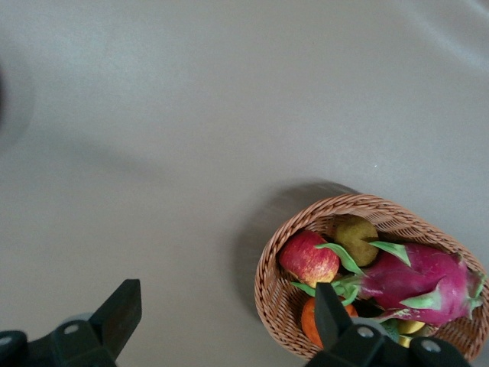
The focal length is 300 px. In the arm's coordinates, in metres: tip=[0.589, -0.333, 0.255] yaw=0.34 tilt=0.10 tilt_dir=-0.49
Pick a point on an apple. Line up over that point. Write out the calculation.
Apple: pixel (309, 258)
Spot straight below the gripper: (226, 201)
Error right in the picture ≈ 0.095 m
Error up in the picture ≈ -0.055 m
Picture right, in the arm's axes = (cos(yaw), sin(yaw)) = (cos(0.34), sin(0.34)) = (0.943, 0.333)
Picture up, in the arm's axes = (-sin(yaw), cos(yaw)) = (-0.333, 0.943)
Move = error right × picture right + error up × picture up = 0.095 × (0.943, 0.333) + (-0.055) × (-0.333, 0.943) = (0.108, -0.020) m
Goal = tip + move = (0.589, -0.333) + (0.108, -0.020) = (0.697, -0.353) m
Distance to move = √(0.108² + (-0.020)²) = 0.110 m
Lined up to begin with (within 0.02 m)? 0.110 ≥ 0.02, so no
